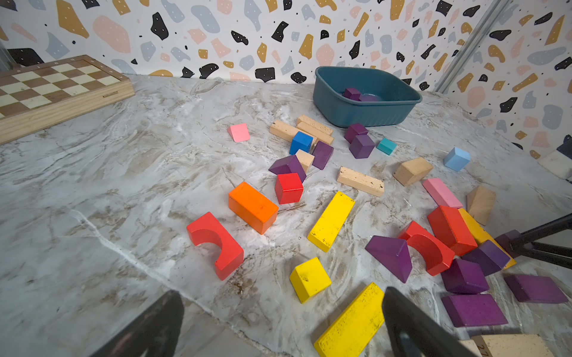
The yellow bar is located 13.2 centimetres from the end effector's fingertips.
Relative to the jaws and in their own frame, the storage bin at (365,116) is 17.7 centimetres right, 1.6 centimetres up and 38.3 centimetres forward.
